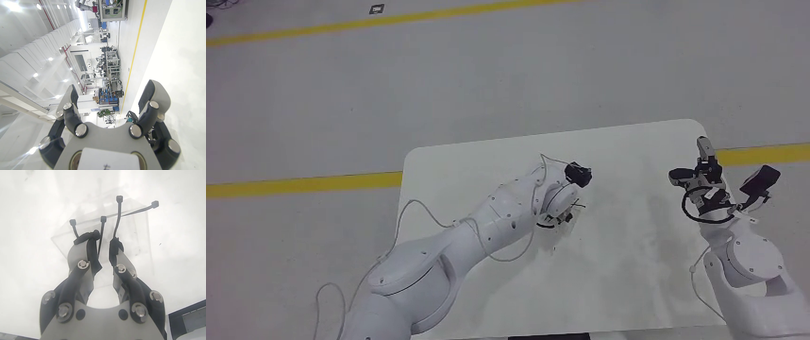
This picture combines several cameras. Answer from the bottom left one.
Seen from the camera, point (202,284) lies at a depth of 21.7cm.
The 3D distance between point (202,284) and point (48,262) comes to 31.3cm.
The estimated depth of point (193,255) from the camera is 16.7cm.
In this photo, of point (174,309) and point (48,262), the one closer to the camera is point (48,262).
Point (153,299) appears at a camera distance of 7.4cm.
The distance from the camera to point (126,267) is 9.9cm.
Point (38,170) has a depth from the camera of 9.5cm.
